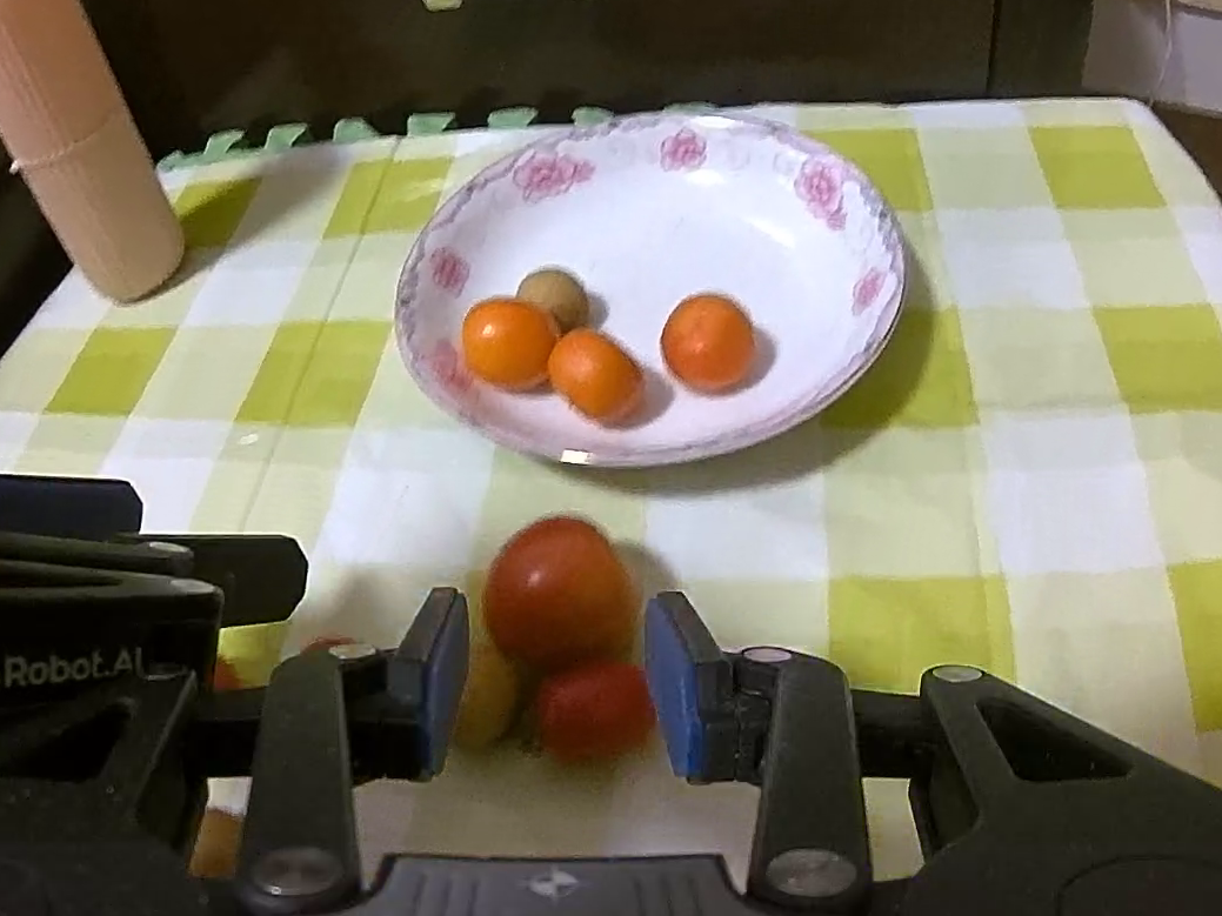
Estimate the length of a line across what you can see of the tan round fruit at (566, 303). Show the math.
Physical size ≈ 2.8 cm
Edges: (529, 274), (589, 321)
Size in the image = √((589 - 529)² + (321 - 274)²) = 76 px
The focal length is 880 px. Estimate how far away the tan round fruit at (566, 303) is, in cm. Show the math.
Depth = focal length × physical size / size in the image = 880 × 2.8 / 76 = 32.4 cm
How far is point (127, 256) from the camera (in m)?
0.39
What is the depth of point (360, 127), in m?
0.47
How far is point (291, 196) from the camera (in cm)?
44.1
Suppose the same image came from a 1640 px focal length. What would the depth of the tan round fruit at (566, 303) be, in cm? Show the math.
Depth = focal length × physical size / size in the image = 1640 × 2.8 / 76 = 60.4 cm
